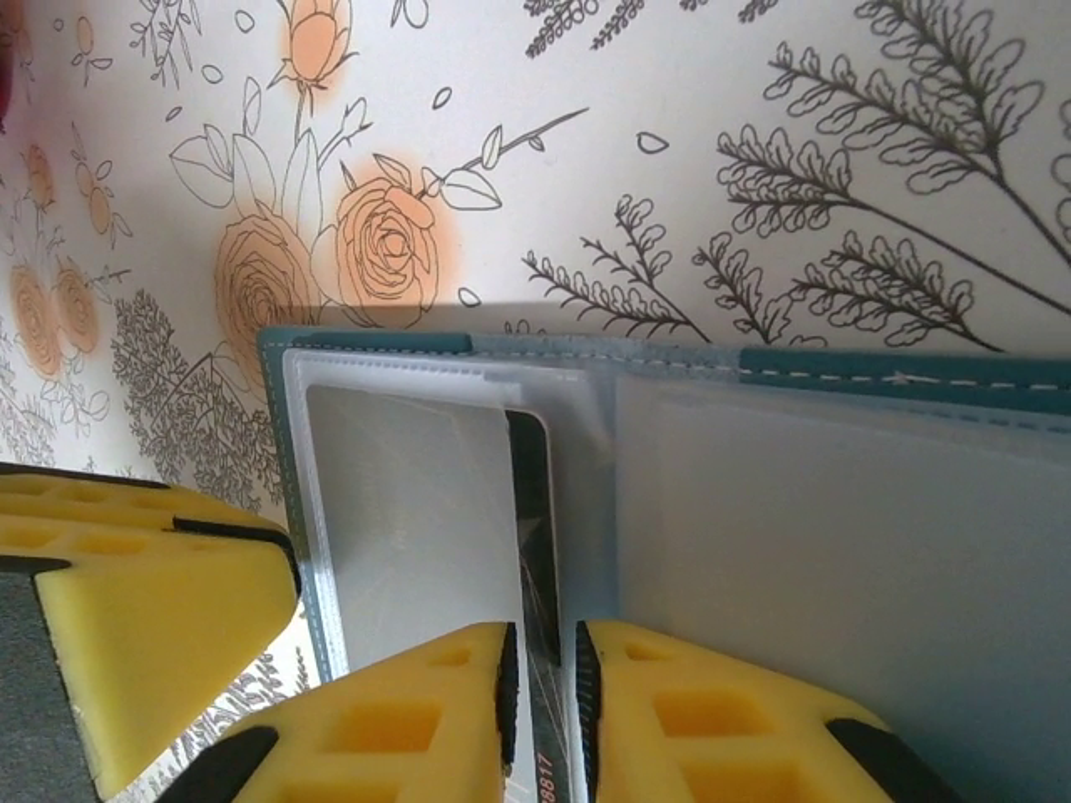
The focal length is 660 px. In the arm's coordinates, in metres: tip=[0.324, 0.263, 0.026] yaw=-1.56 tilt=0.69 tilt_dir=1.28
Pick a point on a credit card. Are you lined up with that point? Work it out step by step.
Credit card: at (531, 504)
Going straight down, the gripper lands at: (555, 644)
Offset right in the image ≈ -0.004 m
Offset up in the image ≈ 0.021 m
Image right, in the arm's axes = (cos(yaw), sin(yaw)) = (cos(-1.56), sin(-1.56)) = (0.011, -1.000)
Image up, in the arm's axes = (-sin(yaw), cos(yaw)) = (1.000, 0.011)
Move = offset right × image right + offset up × image up = -0.004 × (0.011, -1.000) + 0.021 × (1.000, 0.011) = (0.021, 0.004) m
Target = tip + move = (0.324, 0.263) + (0.021, 0.004) = (0.345, 0.267) m
Distance to move = √(0.021² + 0.004²) = 0.021 m
Lined up (within 0.02 m)? 0.021 ≥ 0.02, so no
